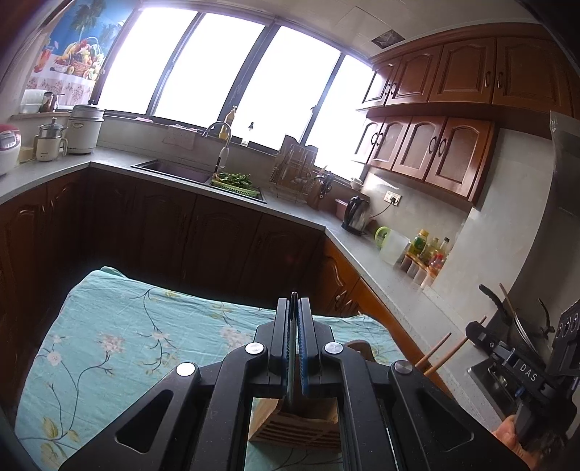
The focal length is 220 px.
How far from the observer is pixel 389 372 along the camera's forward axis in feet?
0.234

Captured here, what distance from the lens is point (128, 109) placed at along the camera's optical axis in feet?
4.007

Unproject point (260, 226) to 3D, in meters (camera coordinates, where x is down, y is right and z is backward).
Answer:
(-0.117, -0.171, -1.171)

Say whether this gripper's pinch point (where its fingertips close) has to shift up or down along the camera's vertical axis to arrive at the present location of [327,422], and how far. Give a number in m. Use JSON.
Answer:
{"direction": "down", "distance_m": 0.140}

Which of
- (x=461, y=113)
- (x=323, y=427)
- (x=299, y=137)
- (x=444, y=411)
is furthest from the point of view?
(x=299, y=137)

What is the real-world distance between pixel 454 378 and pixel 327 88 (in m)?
1.952

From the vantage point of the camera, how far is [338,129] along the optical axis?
5.634ft

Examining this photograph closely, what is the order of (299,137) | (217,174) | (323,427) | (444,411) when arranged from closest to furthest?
1. (444,411)
2. (323,427)
3. (217,174)
4. (299,137)

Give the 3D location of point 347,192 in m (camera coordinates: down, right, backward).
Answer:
(-0.474, 0.464, -1.827)

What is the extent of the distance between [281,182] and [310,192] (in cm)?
23.9

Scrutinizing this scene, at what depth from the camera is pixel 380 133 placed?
4.844 feet

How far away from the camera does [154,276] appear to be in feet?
3.694

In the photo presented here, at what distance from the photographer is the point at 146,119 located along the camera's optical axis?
4.117 feet

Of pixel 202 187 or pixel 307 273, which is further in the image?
pixel 307 273

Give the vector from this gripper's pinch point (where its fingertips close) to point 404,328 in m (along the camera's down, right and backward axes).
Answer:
(0.228, 0.370, -0.517)

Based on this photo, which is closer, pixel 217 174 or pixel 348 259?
pixel 348 259

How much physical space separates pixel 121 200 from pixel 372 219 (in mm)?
1814

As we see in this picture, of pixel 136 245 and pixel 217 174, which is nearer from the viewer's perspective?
pixel 136 245

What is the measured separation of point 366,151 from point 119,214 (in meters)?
1.767

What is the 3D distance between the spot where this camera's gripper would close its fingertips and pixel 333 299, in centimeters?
102.2

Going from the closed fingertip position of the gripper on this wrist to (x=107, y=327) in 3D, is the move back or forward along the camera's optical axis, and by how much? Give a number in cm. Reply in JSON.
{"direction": "forward", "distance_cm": 13.4}

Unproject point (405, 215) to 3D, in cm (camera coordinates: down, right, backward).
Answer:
(-24.9, 84.6, -152.6)

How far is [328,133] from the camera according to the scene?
171.7cm

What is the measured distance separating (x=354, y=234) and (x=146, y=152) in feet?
5.392

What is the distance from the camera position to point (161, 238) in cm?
105.0

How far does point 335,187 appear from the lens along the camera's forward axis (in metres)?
1.771

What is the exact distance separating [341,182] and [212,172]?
1.108 meters
